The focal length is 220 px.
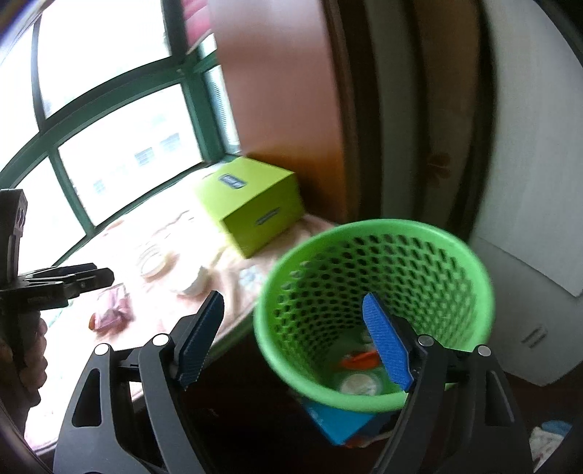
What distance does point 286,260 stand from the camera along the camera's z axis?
0.994 feet

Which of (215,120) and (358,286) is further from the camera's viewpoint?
(215,120)

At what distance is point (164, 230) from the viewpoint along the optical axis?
510 mm

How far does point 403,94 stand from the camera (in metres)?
0.348

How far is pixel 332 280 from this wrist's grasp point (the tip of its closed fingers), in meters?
0.241

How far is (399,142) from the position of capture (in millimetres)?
398

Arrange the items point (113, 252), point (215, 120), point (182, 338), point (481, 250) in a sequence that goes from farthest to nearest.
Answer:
1. point (215, 120)
2. point (113, 252)
3. point (481, 250)
4. point (182, 338)

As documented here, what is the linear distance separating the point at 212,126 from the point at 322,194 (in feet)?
2.282

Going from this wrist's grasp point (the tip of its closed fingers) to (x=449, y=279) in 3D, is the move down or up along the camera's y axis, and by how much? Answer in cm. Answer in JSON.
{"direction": "down", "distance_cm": 2.3}

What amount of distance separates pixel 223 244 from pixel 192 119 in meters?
0.669

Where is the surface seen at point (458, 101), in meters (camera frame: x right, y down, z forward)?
(0.356, -0.289, 0.320)

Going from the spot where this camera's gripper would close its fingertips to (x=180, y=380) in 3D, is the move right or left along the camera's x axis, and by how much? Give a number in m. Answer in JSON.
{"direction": "left", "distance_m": 0.039}

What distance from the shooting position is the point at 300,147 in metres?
0.346

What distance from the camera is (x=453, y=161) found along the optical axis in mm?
416

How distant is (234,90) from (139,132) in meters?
0.563

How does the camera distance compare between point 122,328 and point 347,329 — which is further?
point 347,329

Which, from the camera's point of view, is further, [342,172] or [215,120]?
[215,120]

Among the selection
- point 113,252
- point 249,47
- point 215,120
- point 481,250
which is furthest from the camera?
point 215,120

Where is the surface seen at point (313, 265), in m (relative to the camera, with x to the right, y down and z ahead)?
(0.030, 0.044, 0.333)

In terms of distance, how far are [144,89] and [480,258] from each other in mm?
1165

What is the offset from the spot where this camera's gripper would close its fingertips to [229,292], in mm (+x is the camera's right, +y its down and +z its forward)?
(-93, 45, 178)

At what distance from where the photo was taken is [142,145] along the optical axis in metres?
0.686

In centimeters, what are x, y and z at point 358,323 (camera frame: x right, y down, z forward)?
(13.1, 17.8, 41.7)

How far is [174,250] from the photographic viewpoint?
43.2 cm

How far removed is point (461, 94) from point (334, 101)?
0.336 m

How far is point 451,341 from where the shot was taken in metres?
0.213

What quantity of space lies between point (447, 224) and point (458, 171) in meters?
0.173
